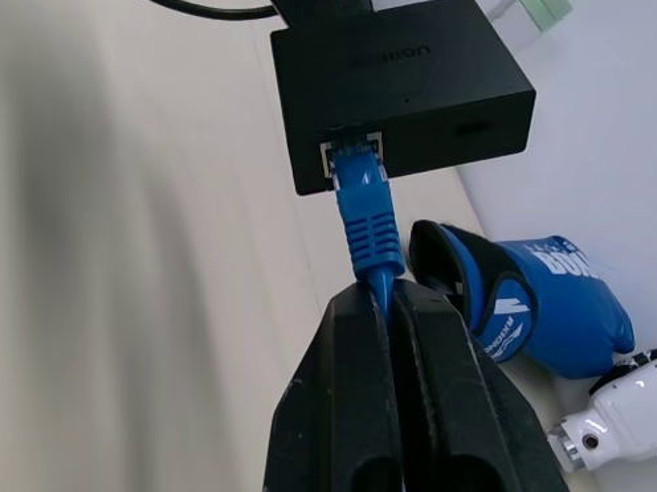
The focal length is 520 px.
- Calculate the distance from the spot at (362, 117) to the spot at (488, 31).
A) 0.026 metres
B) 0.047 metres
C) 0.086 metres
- B
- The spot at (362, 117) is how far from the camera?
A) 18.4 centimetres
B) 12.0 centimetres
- B
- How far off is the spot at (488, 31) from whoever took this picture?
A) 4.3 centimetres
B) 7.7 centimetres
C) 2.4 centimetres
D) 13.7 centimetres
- D
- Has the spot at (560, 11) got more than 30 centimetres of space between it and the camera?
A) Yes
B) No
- A
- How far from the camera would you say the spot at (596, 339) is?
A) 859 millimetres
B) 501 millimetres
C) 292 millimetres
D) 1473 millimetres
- B
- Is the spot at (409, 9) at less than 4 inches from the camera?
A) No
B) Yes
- A
